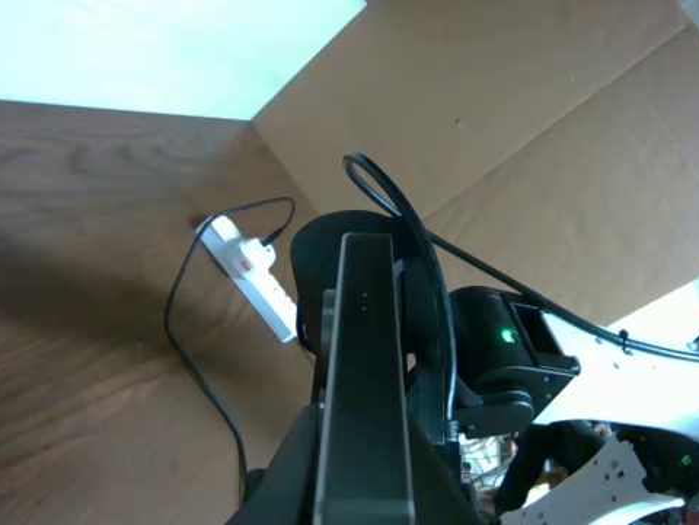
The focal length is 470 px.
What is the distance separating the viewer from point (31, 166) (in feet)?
1.690

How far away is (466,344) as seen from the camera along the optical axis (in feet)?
0.864

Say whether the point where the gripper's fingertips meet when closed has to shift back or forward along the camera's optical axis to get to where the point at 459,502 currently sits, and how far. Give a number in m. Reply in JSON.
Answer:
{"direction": "back", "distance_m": 0.035}

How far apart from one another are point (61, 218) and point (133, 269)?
0.087 meters

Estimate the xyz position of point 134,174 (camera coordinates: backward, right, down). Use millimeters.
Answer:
(-647, -288, -119)

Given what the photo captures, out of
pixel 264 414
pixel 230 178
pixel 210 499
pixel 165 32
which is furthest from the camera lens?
pixel 230 178

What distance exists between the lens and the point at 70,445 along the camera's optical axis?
38.1 cm

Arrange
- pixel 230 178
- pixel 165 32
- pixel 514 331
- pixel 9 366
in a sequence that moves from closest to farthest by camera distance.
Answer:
pixel 514 331 → pixel 9 366 → pixel 165 32 → pixel 230 178

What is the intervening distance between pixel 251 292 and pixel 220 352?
0.125m

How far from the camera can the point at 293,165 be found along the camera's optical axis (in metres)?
1.077

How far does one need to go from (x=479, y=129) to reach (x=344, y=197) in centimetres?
32.2

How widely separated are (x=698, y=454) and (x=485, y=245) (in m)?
0.666

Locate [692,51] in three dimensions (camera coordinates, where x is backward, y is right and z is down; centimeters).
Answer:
(-79.5, 60.2, -37.0)

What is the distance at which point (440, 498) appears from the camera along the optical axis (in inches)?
2.39

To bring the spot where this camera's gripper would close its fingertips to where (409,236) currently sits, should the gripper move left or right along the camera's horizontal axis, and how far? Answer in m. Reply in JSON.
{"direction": "right", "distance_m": 0.026}

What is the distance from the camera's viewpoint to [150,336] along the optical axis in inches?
20.00

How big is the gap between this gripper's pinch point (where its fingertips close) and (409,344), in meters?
0.146

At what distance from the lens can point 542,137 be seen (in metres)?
0.904

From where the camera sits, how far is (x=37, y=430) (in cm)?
36.9

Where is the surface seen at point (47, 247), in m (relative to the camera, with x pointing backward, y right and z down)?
(-0.472, -0.295, -0.015)

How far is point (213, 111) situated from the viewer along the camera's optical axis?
92.6 centimetres

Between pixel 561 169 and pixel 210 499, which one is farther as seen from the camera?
pixel 561 169

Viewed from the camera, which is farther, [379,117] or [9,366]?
[379,117]

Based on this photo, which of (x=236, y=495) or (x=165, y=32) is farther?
(x=165, y=32)

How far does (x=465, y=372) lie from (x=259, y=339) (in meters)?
0.441

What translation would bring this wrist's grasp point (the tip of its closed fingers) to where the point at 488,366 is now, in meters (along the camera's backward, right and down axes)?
(-0.153, 0.071, 0.021)

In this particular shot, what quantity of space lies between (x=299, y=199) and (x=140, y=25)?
50.0 cm
